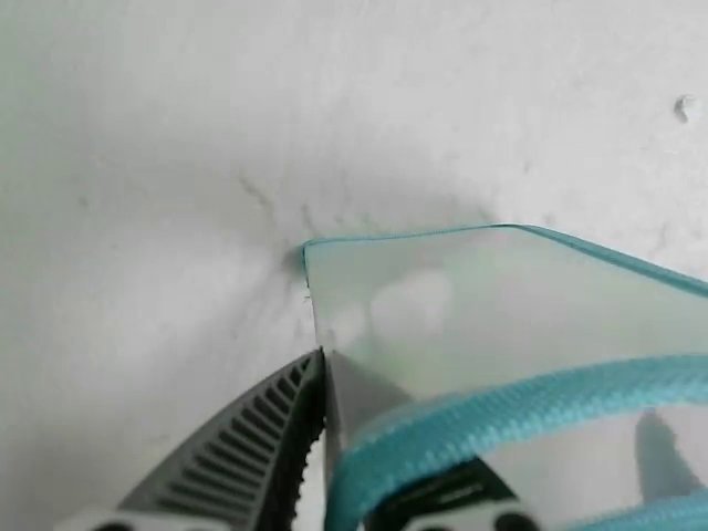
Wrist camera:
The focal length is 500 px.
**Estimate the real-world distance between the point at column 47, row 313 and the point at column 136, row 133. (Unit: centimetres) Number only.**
11.1

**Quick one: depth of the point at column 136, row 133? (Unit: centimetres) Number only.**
28.4

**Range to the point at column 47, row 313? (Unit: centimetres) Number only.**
27.4

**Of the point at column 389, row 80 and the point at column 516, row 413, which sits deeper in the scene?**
point at column 389, row 80

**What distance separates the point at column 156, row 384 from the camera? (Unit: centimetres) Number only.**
27.0

